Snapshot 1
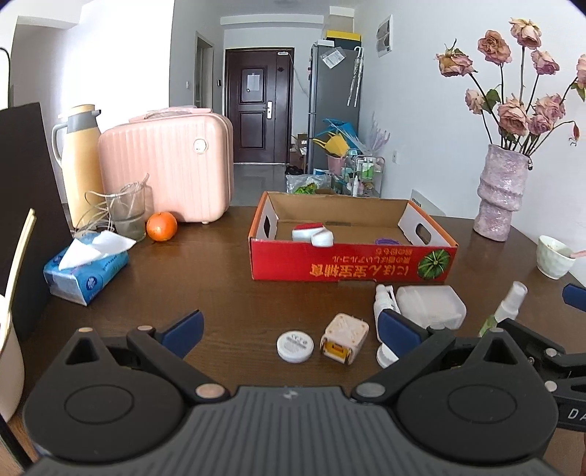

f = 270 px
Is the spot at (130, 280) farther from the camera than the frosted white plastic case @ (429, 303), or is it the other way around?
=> spot at (130, 280)
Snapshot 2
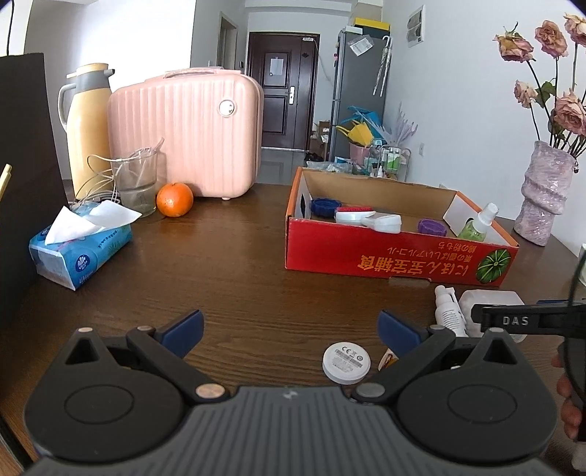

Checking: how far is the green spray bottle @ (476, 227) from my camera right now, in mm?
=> 278
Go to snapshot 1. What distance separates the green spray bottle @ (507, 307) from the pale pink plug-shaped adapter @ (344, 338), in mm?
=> 170
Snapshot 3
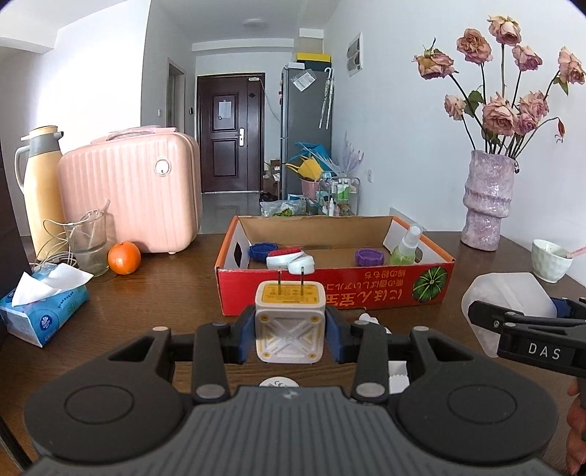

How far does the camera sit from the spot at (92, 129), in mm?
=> 2082
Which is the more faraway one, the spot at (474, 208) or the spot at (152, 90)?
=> spot at (152, 90)
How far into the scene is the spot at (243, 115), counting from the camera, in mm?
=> 4208
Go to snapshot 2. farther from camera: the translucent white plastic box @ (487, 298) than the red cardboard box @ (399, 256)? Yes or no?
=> no
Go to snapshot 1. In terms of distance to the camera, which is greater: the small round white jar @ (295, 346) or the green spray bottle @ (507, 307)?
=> small round white jar
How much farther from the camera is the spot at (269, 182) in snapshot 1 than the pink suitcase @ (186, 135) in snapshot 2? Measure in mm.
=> 3243
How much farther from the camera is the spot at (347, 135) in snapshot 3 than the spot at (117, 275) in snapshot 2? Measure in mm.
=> 2058
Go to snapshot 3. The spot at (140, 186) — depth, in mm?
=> 435
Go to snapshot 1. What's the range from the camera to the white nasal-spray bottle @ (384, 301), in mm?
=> 329
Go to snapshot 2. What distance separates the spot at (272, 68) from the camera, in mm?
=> 3848
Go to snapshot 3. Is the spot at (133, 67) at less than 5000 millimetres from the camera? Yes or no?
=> yes
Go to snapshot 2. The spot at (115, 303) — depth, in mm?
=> 249
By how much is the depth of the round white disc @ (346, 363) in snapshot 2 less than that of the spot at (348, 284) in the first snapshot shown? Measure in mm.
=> 200
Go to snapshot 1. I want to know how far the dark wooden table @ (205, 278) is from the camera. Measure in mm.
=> 406
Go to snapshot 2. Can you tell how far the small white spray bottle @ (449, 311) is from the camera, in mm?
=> 240
